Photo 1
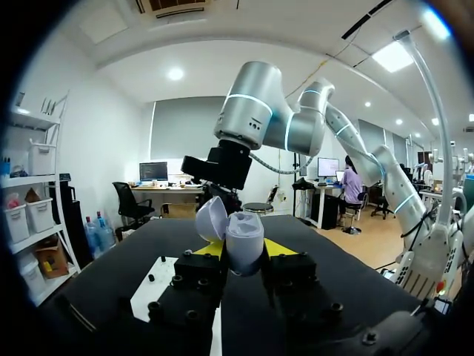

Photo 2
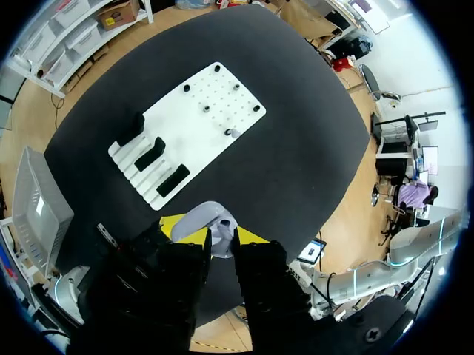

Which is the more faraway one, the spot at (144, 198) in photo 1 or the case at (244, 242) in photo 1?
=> The spot at (144, 198) in photo 1.
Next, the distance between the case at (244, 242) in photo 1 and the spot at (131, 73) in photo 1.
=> 2.67 meters.
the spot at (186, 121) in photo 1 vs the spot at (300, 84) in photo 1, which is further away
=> The spot at (186, 121) in photo 1.
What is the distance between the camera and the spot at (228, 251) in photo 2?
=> 0.10 meters.
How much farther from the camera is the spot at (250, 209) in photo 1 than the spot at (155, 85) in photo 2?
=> 1.43 meters.
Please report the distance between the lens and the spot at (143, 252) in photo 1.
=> 0.33 meters.
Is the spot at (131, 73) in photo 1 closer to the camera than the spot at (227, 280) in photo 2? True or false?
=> False.
